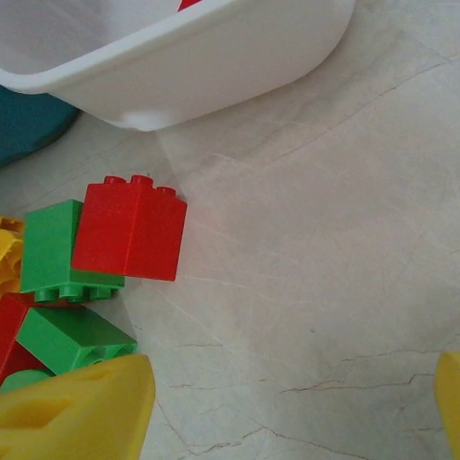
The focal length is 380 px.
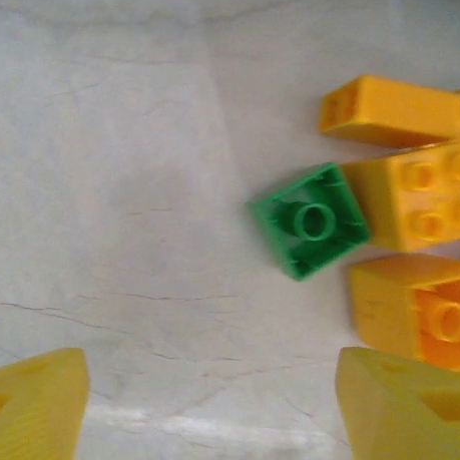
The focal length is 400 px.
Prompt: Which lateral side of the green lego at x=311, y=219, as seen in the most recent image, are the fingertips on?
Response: Left

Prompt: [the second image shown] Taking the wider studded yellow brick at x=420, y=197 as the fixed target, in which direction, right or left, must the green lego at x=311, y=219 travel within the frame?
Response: Right

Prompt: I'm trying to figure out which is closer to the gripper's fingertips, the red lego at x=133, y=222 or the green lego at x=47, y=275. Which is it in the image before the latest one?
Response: The red lego

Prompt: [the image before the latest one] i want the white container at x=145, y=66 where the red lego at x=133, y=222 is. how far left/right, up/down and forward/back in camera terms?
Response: Left by 12 mm, down by 55 mm and forward by 19 mm

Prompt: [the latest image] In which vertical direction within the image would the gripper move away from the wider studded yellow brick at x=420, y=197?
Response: Down

